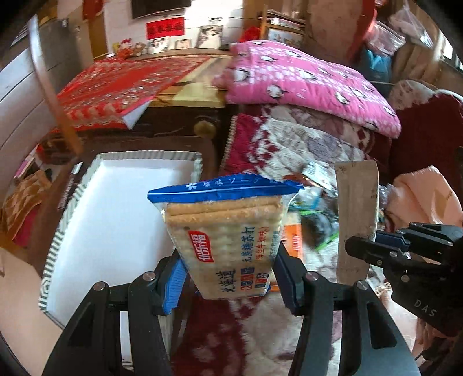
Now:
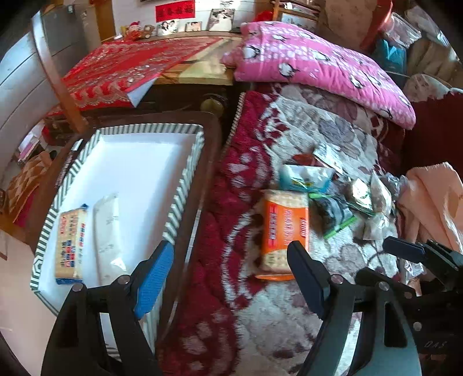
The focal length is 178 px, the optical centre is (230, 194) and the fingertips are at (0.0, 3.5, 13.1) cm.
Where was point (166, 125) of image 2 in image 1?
[166, 152]
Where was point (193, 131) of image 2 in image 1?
[191, 158]
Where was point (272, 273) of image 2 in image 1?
[271, 284]
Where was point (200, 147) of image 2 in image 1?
[198, 173]
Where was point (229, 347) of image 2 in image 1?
[237, 353]
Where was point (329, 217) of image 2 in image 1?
[320, 231]
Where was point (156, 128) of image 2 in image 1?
[156, 154]
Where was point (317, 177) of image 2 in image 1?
[306, 196]
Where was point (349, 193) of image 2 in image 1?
[337, 207]
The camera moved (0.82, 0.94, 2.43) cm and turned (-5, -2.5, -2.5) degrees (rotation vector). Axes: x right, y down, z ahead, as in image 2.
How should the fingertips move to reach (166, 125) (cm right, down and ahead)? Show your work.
Match in image 1: (166, 152)
Lens distortion: too large to triangulate
Depth ~ 25.8 cm
Right of the camera ~ -10.3 cm
Down from the camera ~ -11.1 cm
From the fingertips = (right, down, depth) - fingertips = (-10.3, -11.1, 25.8) - (0.0, 3.5, 13.1) = (-10.3, -14.6, 12.7) cm
Between the fingers? no
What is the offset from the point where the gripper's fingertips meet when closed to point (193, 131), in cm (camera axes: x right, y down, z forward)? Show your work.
Match in image 1: (191, 158)
Lens distortion: small
With the camera's turn undone = (191, 158) rotated by (5, 2.5, 2.5) degrees = (200, 140)
Disparity in y = 140 - 131 = 9 px, too small to triangulate
Depth ~ 26.1 cm
Right of the camera ~ -5.9 cm
Down from the camera ~ -9.9 cm
From the fingertips = (right, down, depth) - fingertips = (-5.9, -9.9, 26.1) - (0.0, 3.5, 13.1) = (-5.9, -13.4, 13.0) cm
Between the fingers? no
